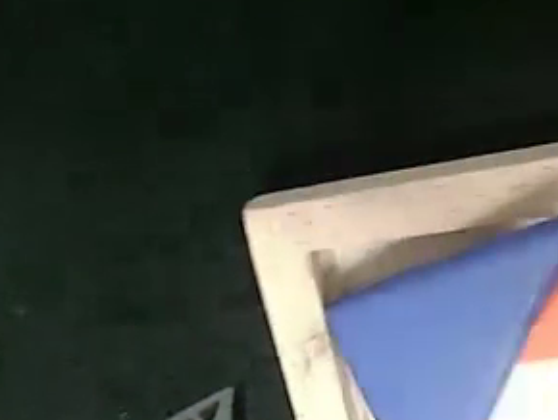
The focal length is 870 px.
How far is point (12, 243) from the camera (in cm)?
17.0
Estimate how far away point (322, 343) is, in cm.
15.9
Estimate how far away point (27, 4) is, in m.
0.151
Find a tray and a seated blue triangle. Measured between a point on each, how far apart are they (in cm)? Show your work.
Tray: pixel (291, 338), depth ≈ 15.9 cm
Seated blue triangle: pixel (437, 341), depth ≈ 15.2 cm
Offset in the image plane ≈ 2.5 cm
Depth offset = 15.9 − 15.2 = 0.7 cm
Straight-line distance = √(offset in the image plane² + depth offset²) = √(2.5² + 0.7²) = 2.6 cm
